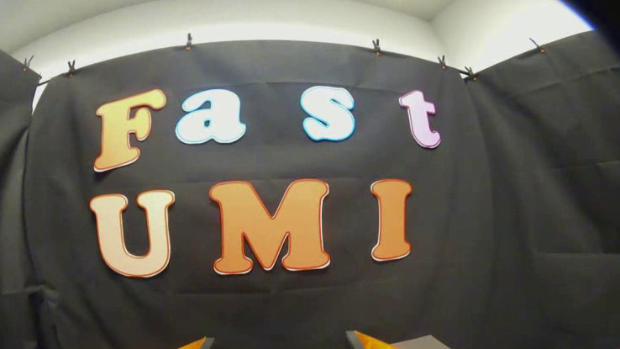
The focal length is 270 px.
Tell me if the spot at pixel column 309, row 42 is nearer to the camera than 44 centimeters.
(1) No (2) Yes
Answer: (1) No
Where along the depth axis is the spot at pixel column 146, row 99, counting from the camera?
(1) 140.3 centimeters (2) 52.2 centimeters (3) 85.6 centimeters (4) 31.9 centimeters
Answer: (3) 85.6 centimeters
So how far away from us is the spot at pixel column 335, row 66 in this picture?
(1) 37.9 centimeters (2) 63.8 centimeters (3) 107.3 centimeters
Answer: (3) 107.3 centimeters
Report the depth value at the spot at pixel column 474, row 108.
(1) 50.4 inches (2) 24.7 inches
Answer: (1) 50.4 inches
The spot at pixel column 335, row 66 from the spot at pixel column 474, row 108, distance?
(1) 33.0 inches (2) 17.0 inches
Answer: (1) 33.0 inches
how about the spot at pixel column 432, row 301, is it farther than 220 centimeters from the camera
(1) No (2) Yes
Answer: (1) No
